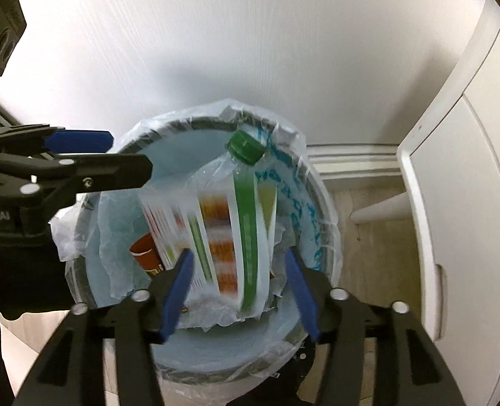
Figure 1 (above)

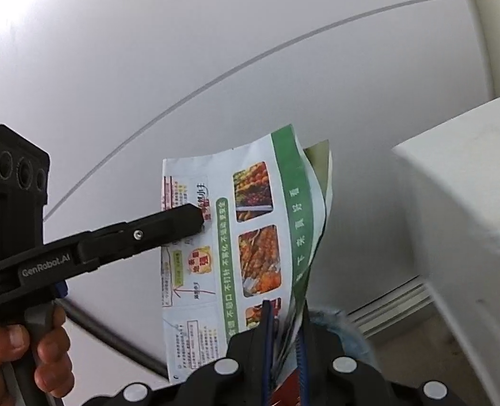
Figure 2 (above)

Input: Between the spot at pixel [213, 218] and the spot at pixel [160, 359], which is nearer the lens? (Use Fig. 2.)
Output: spot at pixel [213, 218]
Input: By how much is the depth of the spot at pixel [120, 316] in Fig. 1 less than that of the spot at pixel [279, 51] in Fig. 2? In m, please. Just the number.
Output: 0.254
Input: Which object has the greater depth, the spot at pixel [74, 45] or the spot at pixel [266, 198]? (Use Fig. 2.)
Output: spot at pixel [74, 45]
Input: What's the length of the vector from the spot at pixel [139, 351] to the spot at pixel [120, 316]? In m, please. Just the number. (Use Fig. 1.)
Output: 0.017
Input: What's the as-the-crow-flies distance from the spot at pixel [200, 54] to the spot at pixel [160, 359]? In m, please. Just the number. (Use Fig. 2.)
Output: 0.585
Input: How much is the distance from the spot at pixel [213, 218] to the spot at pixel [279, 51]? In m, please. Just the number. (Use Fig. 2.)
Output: 0.234
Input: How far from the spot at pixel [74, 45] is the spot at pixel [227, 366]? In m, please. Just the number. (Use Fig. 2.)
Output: 0.387
